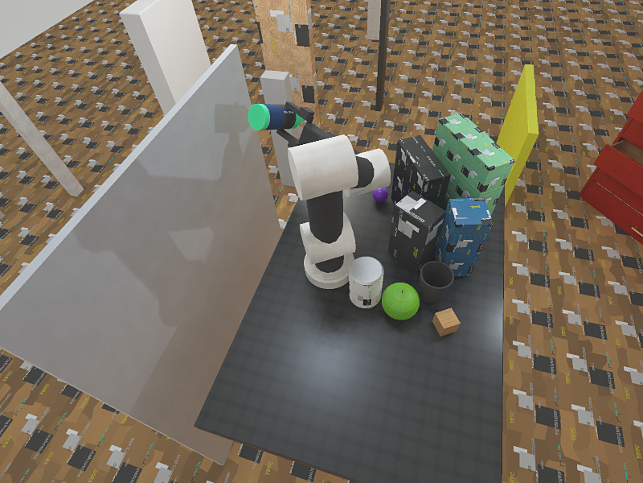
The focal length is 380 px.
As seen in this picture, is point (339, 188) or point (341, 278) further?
point (341, 278)

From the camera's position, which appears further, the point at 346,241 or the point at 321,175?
the point at 346,241

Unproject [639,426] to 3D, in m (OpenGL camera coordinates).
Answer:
(1.276, -0.741, -1.507)

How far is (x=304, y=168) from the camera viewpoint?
618 millimetres

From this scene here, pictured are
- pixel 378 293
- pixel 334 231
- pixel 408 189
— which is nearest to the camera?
pixel 334 231

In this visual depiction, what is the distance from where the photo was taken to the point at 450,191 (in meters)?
0.89

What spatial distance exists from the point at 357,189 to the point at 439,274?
0.881ft

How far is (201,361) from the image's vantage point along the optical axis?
1.17 m

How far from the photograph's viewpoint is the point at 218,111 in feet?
3.26

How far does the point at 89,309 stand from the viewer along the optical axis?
703 mm

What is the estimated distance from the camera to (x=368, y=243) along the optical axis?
0.98m

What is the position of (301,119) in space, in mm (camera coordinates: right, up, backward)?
(-56, 334, -1028)

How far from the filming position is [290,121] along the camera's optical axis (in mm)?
996

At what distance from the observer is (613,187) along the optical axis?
80.57 inches

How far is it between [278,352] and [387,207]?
0.50 metres

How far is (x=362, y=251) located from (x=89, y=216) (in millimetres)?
601

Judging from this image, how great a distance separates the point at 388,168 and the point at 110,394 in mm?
785
